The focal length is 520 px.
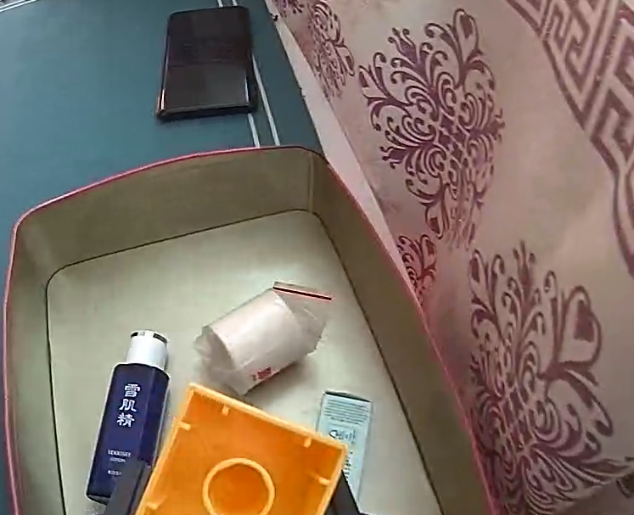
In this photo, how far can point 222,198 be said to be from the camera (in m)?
0.32

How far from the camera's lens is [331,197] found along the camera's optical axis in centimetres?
31.5

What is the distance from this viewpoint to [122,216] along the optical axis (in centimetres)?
30.4

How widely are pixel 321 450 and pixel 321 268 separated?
0.758 feet

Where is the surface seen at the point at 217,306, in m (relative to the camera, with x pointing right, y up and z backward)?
(-0.058, -0.028, -0.301)

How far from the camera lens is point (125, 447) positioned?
233 millimetres

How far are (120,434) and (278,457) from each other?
0.18 meters

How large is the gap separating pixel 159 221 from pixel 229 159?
0.06 m

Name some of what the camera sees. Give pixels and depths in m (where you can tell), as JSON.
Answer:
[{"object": "orange-and-yellow toy brick", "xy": [240, 486], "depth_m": 0.086}, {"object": "dark blue bottle", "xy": [131, 418], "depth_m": 0.241}, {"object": "box", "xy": [19, 240]}]

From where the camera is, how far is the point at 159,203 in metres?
0.30

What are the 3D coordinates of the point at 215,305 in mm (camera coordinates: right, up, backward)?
(-59, -28, -301)

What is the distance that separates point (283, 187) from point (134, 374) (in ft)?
0.47

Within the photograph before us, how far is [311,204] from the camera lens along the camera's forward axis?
33.6 centimetres

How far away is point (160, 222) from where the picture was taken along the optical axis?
314mm

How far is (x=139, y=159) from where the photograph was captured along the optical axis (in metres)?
0.36
